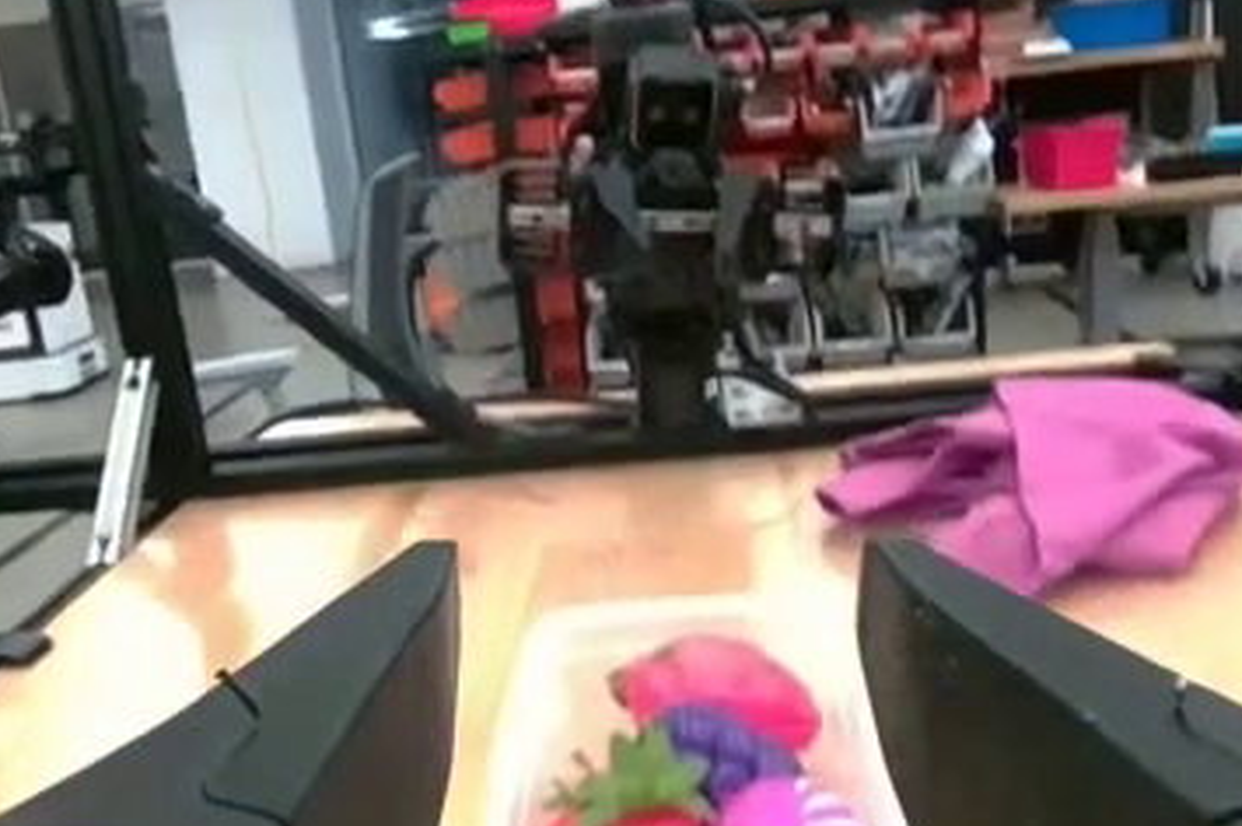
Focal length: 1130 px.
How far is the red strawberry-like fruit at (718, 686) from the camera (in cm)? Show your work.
True size: about 7.2 cm
Edge pixels: (622, 668), (815, 704)
Size in pixels = sqrt((815 - 622)^2 + (704 - 668)^2) = 196 px
Depth = focal length * true size / size in pixels = 1130 * 7.2 / 196 = 41.5 cm
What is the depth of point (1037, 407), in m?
0.66
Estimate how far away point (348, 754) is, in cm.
6.7
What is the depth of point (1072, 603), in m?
0.51
